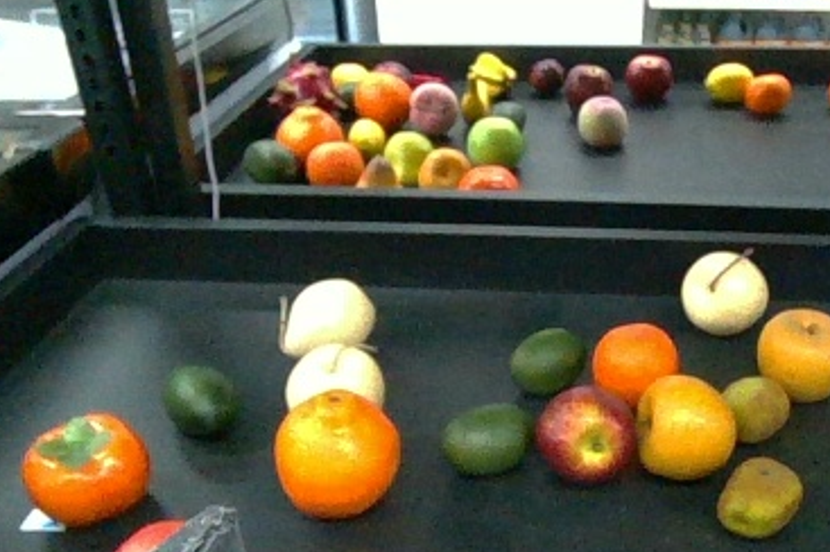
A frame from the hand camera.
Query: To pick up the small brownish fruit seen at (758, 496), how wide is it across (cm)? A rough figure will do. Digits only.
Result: 6
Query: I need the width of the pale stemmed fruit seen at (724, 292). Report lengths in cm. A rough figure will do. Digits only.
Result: 9
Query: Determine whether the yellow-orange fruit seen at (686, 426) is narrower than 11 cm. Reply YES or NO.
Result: YES
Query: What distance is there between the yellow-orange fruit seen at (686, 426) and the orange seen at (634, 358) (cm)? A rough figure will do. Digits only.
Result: 10
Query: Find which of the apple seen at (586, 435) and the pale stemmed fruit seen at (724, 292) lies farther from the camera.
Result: pale stemmed fruit
